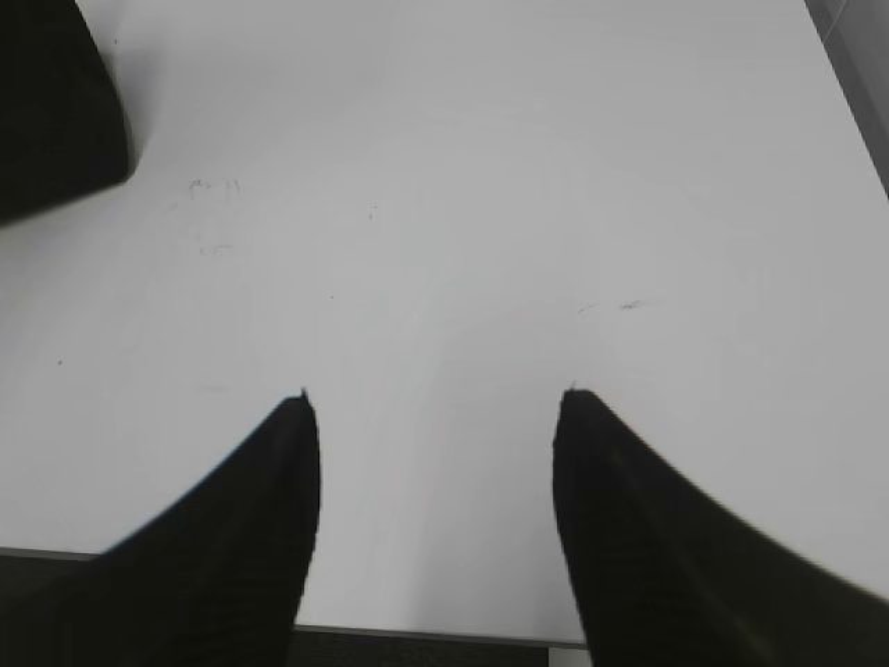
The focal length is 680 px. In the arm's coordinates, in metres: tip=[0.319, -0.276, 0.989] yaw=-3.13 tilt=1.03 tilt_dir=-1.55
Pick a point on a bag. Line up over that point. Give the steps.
Bag: pixel (56, 113)
Going straight down, the gripper lands at: (443, 647)
Error right in the image ≈ -0.225 m
Error up in the image ≈ 0.282 m
Image right, in the arm's axes = (cos(yaw), sin(yaw)) = (cos(-3.13), sin(-3.13)) = (-1.000, -0.012)
Image up, in the arm's axes = (-sin(yaw), cos(yaw)) = (0.012, -1.000)
Move = error right × image right + error up × image up = -0.225 × (-1.000, -0.012) + 0.282 × (0.012, -1.000) = (0.228, -0.279) m
Goal = tip + move = (0.319, -0.276) + (0.228, -0.279) = (0.547, -0.555) m
Distance to move = √(0.228² + (-0.279)²) = 0.360 m
Lined up before the move (within 0.02 m)? 0.360 ≥ 0.02, so no
